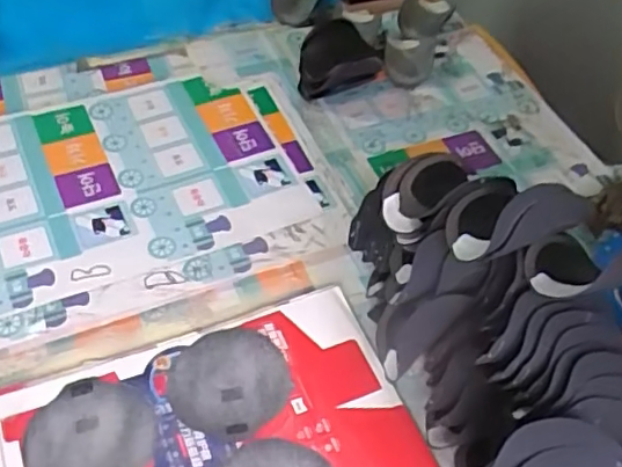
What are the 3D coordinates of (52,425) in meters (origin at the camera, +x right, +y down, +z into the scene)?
(-0.310, 0.230, 0.767)

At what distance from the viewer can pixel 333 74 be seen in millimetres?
1203

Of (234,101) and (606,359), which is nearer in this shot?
(606,359)

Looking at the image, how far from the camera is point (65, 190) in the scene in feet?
3.395

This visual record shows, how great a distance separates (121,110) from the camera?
3.789ft

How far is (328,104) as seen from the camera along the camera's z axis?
4.049ft

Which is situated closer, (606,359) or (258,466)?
(606,359)

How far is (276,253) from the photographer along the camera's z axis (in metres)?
0.982

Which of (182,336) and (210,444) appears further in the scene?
(182,336)

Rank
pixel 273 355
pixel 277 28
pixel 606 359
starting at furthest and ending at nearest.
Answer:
pixel 277 28
pixel 273 355
pixel 606 359

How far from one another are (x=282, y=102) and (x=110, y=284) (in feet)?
1.611

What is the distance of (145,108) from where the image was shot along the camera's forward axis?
3.817 feet

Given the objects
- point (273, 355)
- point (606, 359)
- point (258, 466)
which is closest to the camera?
point (606, 359)

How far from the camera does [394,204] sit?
2.840 ft

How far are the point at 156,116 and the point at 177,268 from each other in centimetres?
33.3

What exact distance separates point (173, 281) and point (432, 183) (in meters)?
0.382

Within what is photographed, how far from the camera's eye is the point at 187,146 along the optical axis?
110.0cm

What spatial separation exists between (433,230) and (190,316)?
0.347 meters

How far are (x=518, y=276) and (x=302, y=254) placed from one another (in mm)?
351

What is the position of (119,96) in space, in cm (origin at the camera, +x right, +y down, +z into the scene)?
(-34.3, -24.2, 118.5)

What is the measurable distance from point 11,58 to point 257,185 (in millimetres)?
618

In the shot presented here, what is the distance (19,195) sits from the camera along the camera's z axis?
0.997m

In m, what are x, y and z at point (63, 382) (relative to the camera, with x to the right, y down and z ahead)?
(-0.315, 0.190, 0.818)
